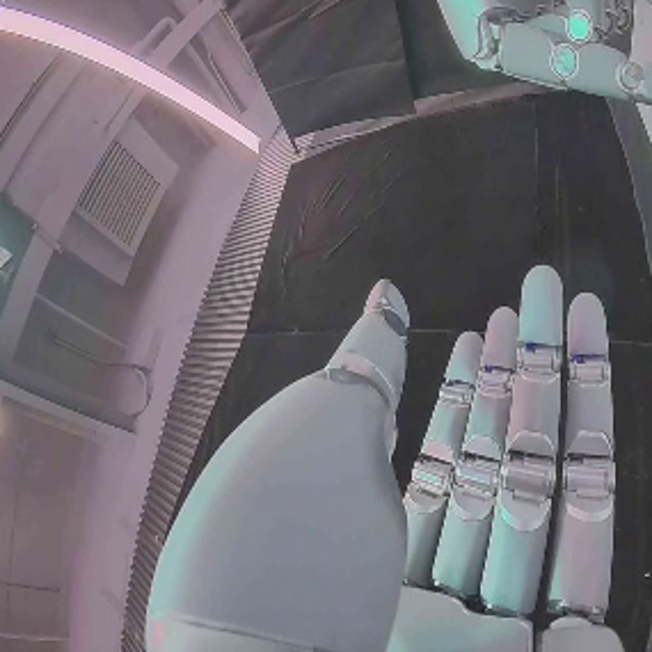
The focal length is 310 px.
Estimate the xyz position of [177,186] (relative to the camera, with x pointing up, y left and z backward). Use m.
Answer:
(0.855, 1.104, -2.167)

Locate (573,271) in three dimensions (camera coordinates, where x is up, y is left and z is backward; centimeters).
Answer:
(13.4, -57.8, -59.6)

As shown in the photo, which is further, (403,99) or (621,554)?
(403,99)

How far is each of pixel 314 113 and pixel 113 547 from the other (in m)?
2.045

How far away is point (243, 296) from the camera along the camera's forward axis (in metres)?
1.331

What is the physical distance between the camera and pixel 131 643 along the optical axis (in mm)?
1023

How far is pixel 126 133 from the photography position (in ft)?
5.805

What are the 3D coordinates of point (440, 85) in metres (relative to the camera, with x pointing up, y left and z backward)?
(0.769, -0.409, -1.059)

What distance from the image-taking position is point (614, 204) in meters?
0.583

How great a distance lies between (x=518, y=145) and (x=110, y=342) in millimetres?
2276

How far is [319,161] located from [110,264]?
1429 mm

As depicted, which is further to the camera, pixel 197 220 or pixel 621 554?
pixel 197 220

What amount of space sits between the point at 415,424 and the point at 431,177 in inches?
25.77

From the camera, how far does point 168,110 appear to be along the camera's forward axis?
79.94 inches

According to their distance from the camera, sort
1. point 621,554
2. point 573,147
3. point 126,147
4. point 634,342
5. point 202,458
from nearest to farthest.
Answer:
point 621,554 → point 634,342 → point 573,147 → point 202,458 → point 126,147

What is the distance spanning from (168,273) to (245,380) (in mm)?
1251

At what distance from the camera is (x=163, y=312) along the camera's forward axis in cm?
181.1

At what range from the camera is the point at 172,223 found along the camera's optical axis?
213.7cm

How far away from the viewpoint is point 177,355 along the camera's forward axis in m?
1.540

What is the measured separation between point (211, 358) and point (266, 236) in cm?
48.9

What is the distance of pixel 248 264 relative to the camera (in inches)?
55.19

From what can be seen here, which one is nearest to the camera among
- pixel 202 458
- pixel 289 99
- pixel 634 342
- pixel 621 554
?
pixel 621 554

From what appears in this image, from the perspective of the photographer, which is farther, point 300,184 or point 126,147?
point 126,147
